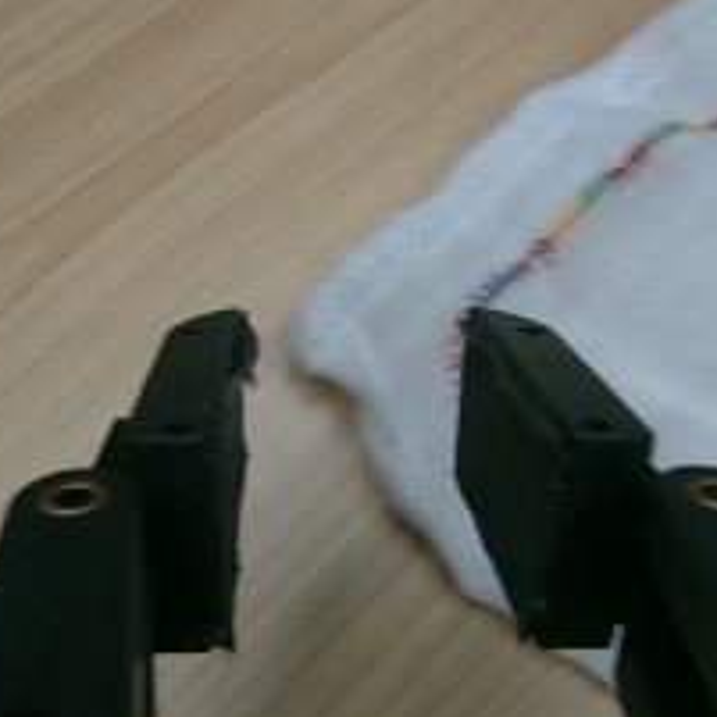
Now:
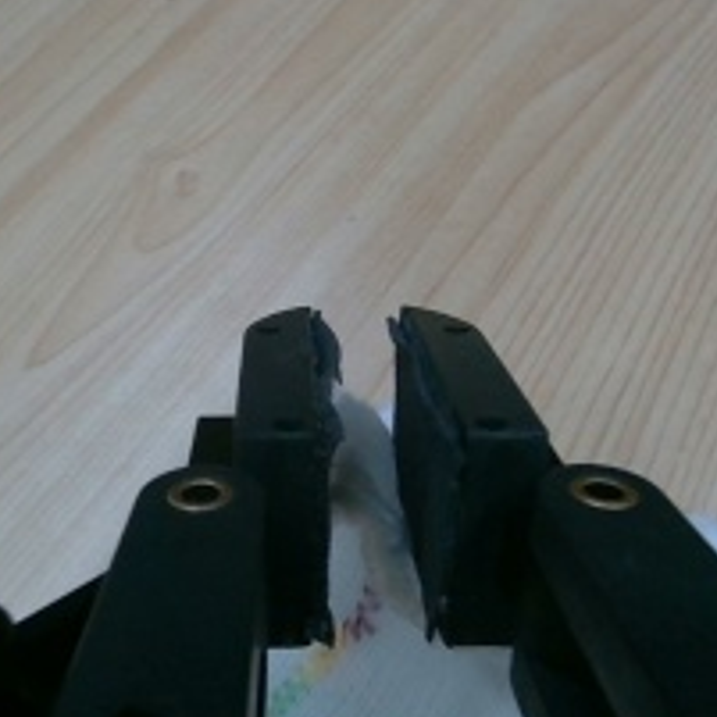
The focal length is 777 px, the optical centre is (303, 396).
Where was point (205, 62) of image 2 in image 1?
out of view
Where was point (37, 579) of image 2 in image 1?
out of view
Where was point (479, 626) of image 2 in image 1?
on the gripper
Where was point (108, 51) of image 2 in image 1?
out of view
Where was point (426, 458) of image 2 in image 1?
on the gripper
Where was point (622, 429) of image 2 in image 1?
out of view
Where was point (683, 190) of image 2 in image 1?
out of view
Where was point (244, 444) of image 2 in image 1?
on the gripper
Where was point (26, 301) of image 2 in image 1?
out of view
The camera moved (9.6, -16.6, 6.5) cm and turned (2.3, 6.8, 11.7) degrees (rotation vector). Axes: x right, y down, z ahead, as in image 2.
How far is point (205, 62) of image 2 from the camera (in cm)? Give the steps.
Match in image 1: out of view, so can't triangulate
Depth by eye: about 22.3 cm
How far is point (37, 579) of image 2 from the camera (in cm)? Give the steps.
Match in image 1: out of view, so can't triangulate
Depth by eye: about 15.4 cm
